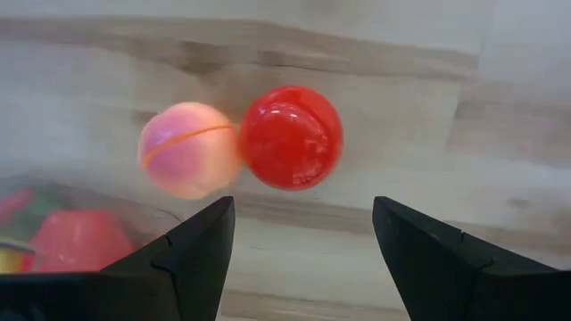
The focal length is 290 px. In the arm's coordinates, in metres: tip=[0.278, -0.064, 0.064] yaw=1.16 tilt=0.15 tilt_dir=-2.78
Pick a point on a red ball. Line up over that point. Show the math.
Red ball: at (292, 128)
Going straight down, the gripper lands at: (313, 179)
Gap right in the picture: about -0.011 m
Gap up in the picture: about 0.025 m
Picture right, in the arm's axes = (cos(yaw), sin(yaw)) = (cos(1.16), sin(1.16)) = (0.399, 0.917)
Picture up, in the arm's axes = (-sin(yaw), cos(yaw)) = (-0.917, 0.399)
Move = gap right * picture right + gap up * picture up = -0.011 * (0.399, 0.917) + 0.025 * (-0.917, 0.399) = (-0.027, 0.000) m
Goal = tip + move = (0.278, -0.064) + (-0.027, 0.000) = (0.251, -0.064) m
Length of the move = sqrt((-0.027)^2 + 0.000^2) = 0.027 m
Lined up before the move (within 0.02 m)? 0.027 >= 0.02, so no
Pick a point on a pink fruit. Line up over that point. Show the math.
Pink fruit: at (189, 156)
Going straight down, the gripper lands at: (313, 179)
Gap right in the picture: about -0.059 m
Gap up in the picture: about 0.011 m
Picture right, in the arm's axes = (cos(yaw), sin(yaw)) = (cos(1.16), sin(1.16)) = (0.399, 0.917)
Picture up, in the arm's axes = (-sin(yaw), cos(yaw)) = (-0.917, 0.399)
Move = gap right * picture right + gap up * picture up = -0.059 * (0.399, 0.917) + 0.011 * (-0.917, 0.399) = (-0.034, -0.050) m
Goal = tip + move = (0.278, -0.064) + (-0.034, -0.050) = (0.244, -0.114) m
Length of the move = sqrt((-0.034)^2 + (-0.050)^2) = 0.060 m
Lined up before the move (within 0.02 m)? 0.060 >= 0.02, so no
